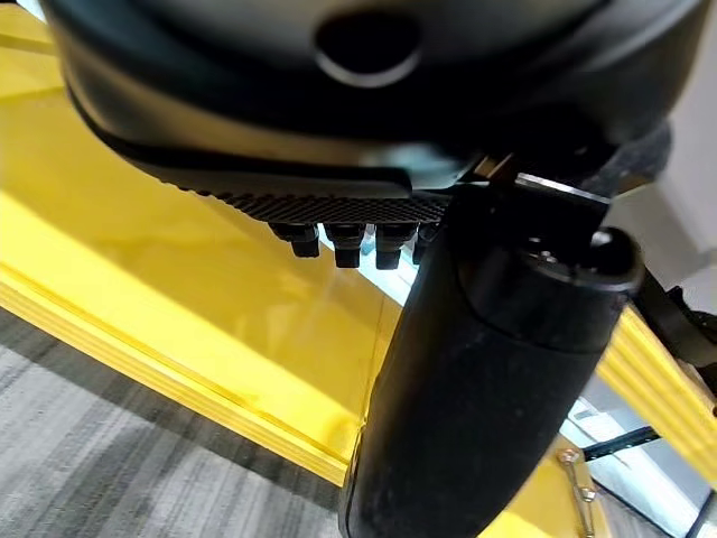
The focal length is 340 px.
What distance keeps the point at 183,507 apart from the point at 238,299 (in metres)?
0.298

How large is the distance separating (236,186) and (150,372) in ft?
1.437

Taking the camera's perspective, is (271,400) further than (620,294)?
Yes

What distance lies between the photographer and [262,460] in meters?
0.588

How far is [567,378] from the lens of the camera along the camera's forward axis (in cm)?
6.9

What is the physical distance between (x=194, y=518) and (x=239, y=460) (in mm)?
98

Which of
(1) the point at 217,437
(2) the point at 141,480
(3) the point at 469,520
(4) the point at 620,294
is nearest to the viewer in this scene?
(4) the point at 620,294

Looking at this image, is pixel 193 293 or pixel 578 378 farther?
pixel 193 293

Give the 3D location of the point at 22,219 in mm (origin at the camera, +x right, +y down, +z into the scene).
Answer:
(-414, -80, 397)

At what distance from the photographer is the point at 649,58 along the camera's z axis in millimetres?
43

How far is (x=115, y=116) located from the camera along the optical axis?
0.054 meters

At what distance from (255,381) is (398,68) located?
0.491 m

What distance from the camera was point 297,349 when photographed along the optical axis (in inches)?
21.89

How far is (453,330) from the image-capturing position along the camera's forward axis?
0.069 m

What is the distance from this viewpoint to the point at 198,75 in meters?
0.047

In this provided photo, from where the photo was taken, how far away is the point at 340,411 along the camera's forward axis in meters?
0.541

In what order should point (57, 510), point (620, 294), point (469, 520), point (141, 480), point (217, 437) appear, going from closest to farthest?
point (620, 294), point (469, 520), point (57, 510), point (141, 480), point (217, 437)

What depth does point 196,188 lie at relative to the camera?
7.1 cm

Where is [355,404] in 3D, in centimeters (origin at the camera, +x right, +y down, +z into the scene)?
(-2.9, 19.9, 57.1)

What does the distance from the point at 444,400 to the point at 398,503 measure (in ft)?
0.107

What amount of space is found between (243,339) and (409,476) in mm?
465

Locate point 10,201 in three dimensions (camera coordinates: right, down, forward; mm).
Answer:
(-431, -102, 397)
